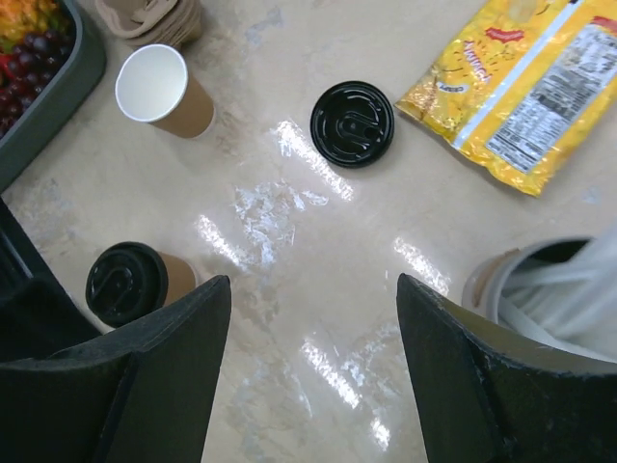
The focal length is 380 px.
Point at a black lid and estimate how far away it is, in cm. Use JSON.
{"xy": [127, 279], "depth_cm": 36.8}
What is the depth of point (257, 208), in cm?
45.6
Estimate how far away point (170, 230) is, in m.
0.482
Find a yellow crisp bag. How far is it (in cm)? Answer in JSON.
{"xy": [522, 86], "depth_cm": 37.3}
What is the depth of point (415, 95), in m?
0.405
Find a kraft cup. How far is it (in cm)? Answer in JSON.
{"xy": [159, 94], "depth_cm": 41.3}
